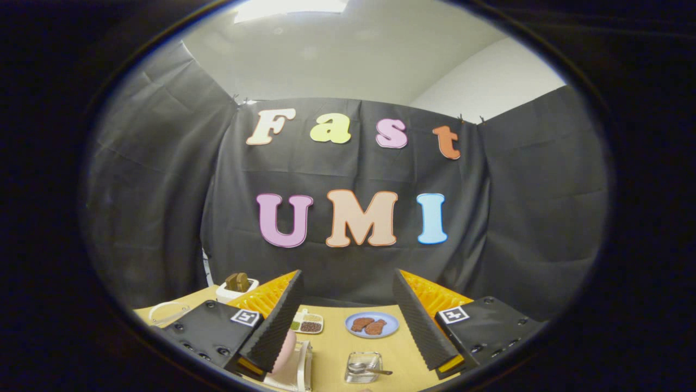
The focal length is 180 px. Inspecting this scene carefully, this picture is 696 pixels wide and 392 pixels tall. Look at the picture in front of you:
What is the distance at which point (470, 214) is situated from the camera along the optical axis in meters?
0.875

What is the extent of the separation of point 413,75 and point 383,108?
4.826ft

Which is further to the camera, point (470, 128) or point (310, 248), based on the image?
point (470, 128)

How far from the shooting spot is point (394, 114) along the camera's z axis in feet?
3.490

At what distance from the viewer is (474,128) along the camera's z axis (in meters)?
1.033

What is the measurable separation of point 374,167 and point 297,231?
1.884ft

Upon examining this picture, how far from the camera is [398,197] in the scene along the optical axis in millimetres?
929

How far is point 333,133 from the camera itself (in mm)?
1000

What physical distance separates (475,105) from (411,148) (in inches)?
39.04

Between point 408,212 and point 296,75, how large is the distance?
7.803ft

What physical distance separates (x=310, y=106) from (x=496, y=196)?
1418 millimetres

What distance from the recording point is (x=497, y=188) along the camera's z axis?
0.845m

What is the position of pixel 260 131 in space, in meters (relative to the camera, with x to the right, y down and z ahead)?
(-0.600, -0.544, 0.983)

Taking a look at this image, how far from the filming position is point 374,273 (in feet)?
2.745

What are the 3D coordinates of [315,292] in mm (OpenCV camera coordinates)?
(-189, 539, 812)

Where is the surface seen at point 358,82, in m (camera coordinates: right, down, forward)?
(0.096, -1.906, 1.914)

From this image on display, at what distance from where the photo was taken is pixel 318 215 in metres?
0.890

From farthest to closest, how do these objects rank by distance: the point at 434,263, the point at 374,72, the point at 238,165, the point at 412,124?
the point at 374,72
the point at 412,124
the point at 238,165
the point at 434,263

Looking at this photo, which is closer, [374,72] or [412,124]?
[412,124]

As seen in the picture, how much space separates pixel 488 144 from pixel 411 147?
63.0 cm

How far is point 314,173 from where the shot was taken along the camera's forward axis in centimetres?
93.5

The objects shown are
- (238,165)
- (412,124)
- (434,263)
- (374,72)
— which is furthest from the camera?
(374,72)
